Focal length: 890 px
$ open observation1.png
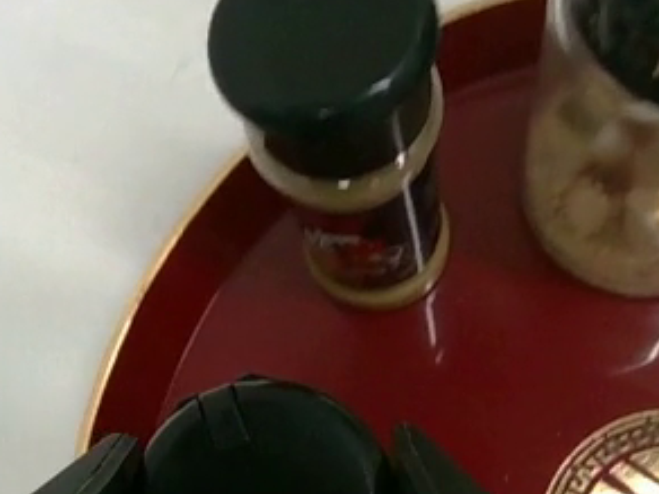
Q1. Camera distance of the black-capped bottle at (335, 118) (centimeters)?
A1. 15.4

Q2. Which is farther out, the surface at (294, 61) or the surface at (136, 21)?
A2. surface at (136, 21)

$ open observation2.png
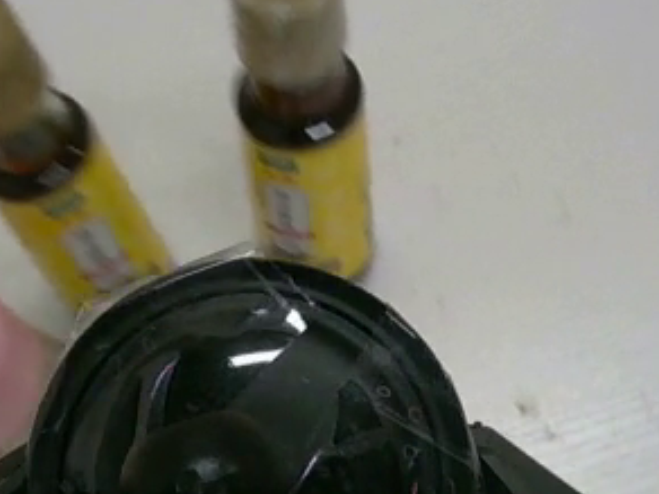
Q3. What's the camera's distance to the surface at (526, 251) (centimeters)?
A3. 34.5

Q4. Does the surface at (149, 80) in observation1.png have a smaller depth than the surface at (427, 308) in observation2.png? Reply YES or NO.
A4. YES

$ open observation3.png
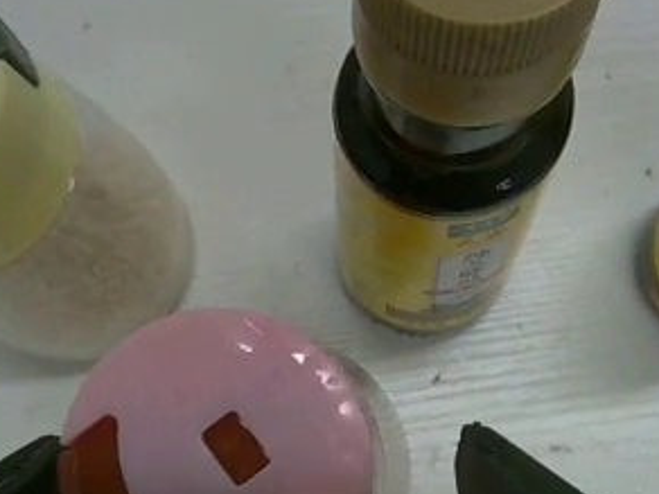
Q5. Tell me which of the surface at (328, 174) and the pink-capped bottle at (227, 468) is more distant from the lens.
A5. surface at (328, 174)

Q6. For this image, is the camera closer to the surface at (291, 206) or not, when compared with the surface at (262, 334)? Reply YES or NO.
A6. NO

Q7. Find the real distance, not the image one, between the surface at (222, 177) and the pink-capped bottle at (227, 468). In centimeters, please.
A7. 13.6

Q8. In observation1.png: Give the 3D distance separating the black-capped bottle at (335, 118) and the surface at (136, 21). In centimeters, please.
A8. 16.6

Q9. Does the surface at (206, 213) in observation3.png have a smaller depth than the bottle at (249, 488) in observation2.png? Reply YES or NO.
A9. NO

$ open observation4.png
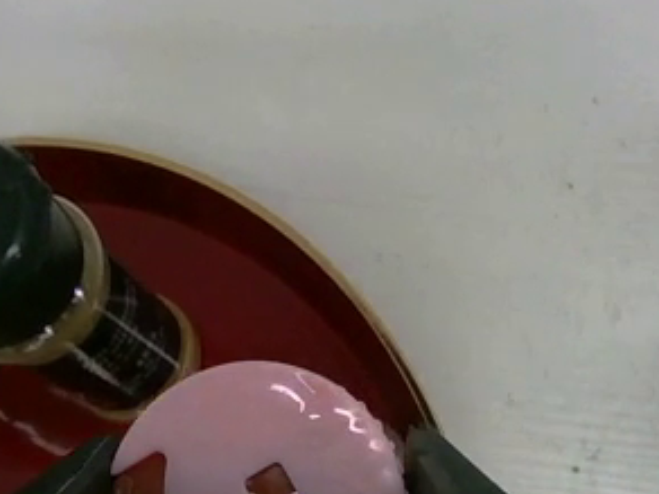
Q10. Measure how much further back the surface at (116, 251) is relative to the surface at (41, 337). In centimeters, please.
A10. 9.7

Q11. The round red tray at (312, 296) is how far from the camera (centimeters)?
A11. 26.0

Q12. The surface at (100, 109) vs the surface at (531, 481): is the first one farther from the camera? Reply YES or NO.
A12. YES

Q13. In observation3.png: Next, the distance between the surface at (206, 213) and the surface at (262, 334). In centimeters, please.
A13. 12.2

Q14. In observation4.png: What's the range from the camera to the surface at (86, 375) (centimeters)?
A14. 21.5

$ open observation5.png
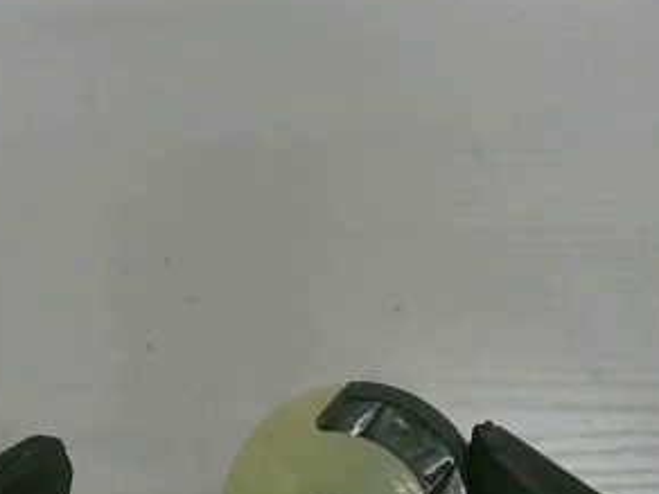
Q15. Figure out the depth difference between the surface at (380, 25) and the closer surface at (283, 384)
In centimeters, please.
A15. 4.1

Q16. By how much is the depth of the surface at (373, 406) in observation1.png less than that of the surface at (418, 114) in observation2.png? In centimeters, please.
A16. 13.9

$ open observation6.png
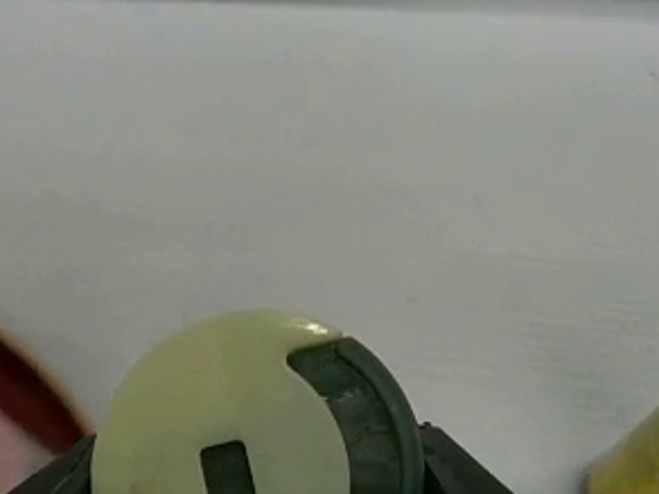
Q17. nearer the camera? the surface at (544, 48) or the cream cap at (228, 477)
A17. cream cap at (228, 477)

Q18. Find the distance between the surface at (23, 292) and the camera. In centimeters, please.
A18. 36.3

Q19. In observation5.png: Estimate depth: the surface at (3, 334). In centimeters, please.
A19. 28.4

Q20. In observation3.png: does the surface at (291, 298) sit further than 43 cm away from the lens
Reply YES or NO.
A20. NO

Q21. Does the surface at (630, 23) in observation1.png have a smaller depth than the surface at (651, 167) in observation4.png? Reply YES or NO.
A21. YES

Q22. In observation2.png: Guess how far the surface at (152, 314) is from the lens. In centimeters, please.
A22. 11.4

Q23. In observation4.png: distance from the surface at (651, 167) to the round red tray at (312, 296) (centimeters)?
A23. 10.5

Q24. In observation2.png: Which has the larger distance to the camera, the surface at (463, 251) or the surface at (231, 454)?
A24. surface at (463, 251)

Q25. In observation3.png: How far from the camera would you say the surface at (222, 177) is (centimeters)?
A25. 24.9

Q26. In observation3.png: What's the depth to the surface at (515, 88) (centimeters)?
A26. 10.4

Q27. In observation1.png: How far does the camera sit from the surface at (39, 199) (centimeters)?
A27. 27.9

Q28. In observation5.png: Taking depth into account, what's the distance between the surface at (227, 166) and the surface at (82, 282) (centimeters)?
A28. 6.1

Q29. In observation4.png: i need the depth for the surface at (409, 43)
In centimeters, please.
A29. 29.6

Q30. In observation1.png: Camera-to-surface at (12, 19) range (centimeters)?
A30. 30.7

